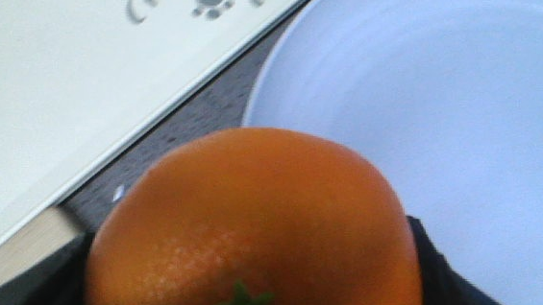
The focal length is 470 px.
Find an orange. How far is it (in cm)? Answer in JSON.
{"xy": [254, 290], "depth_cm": 7.7}
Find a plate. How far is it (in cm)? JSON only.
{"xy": [425, 66], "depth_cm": 22.9}
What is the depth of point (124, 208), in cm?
9.2
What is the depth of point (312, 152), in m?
0.093
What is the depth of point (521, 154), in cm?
21.3
